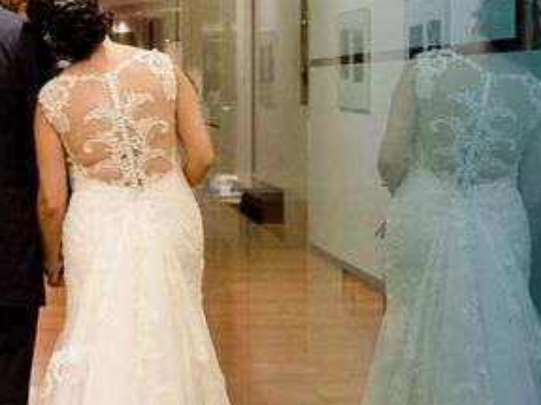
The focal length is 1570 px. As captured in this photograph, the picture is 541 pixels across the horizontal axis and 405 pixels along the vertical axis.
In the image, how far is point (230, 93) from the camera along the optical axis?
564 centimetres

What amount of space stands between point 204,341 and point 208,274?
7.80 feet

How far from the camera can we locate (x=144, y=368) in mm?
4064

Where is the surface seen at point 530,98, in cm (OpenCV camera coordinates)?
(35, -14, 215)

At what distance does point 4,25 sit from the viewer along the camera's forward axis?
438 centimetres

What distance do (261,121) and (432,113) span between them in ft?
7.33

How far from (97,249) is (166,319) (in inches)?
10.2

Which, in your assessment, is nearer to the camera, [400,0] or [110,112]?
[400,0]

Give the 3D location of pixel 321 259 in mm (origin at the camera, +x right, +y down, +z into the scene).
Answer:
(126, 140, 3892)

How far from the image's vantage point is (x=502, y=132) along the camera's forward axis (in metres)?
2.35

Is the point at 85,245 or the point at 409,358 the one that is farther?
the point at 85,245

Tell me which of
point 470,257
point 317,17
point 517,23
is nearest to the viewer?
point 517,23

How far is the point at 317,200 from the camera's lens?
400 cm

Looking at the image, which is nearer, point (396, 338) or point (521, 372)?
point (521, 372)

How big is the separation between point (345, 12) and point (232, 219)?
2.29 meters

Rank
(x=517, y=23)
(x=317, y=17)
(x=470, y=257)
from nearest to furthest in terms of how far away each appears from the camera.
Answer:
1. (x=517, y=23)
2. (x=470, y=257)
3. (x=317, y=17)

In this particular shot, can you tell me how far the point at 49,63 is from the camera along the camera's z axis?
4372 mm

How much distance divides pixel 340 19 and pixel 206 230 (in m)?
2.96

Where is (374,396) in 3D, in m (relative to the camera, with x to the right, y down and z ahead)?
(0.21, 0.40, 3.22)

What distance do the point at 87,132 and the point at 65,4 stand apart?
34 centimetres

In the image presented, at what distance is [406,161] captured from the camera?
2950 mm

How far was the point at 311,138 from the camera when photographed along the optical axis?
4090 millimetres

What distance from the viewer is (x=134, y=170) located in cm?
412
